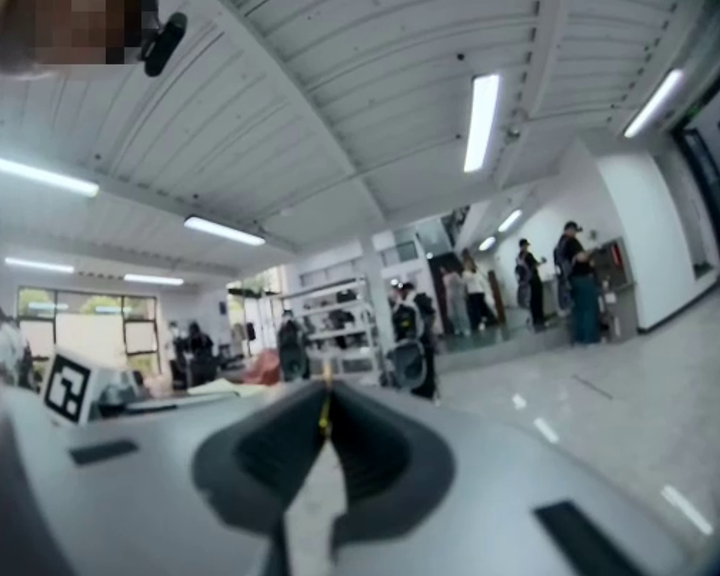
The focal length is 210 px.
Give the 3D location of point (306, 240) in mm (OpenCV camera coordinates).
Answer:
(-1117, -998, 4324)

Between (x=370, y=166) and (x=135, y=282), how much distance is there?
6297mm

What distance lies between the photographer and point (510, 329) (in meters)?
3.92

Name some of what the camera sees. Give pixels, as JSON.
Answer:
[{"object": "spoon", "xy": [323, 412]}]

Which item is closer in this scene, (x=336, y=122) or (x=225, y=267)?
(x=336, y=122)

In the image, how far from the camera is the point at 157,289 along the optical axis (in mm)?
4400

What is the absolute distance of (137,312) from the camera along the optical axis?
12.732ft

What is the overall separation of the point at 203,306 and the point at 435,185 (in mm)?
6930

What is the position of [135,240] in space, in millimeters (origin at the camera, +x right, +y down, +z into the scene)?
(-3611, -739, 2295)

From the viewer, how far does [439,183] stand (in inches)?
124.12

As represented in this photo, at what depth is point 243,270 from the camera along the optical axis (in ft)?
16.00

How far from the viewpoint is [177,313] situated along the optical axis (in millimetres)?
4788

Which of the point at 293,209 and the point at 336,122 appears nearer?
the point at 336,122

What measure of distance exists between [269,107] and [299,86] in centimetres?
36.0

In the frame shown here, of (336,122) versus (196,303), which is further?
(196,303)

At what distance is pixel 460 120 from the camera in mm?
1867

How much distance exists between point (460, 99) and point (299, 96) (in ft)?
5.08

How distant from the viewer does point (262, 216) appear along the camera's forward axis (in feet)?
9.58
